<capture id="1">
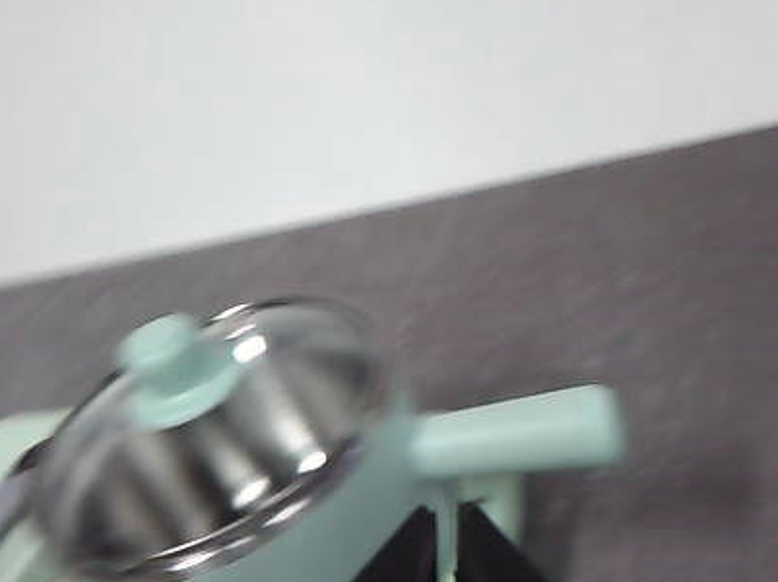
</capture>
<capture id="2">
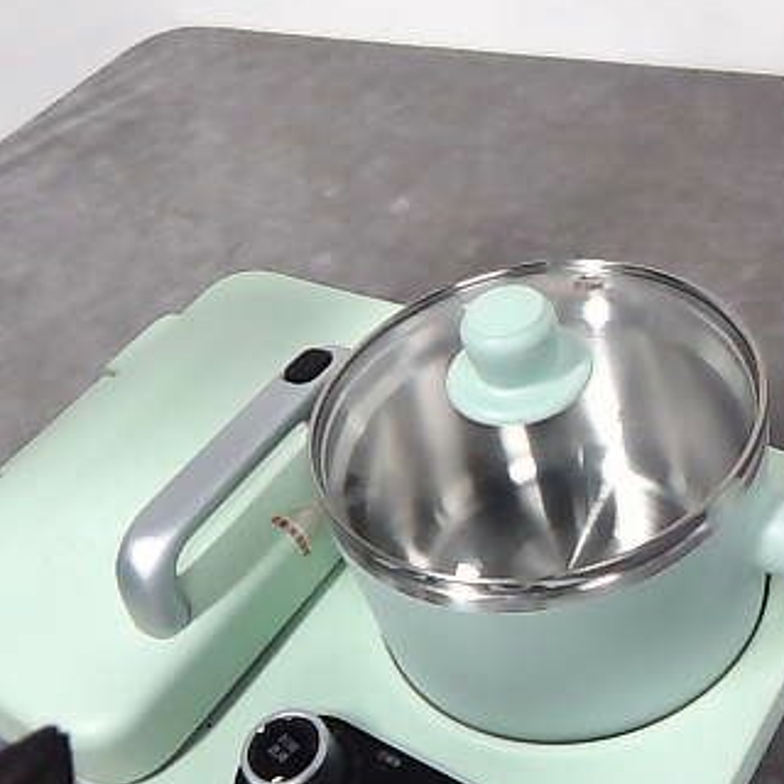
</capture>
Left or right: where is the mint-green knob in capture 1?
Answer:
left
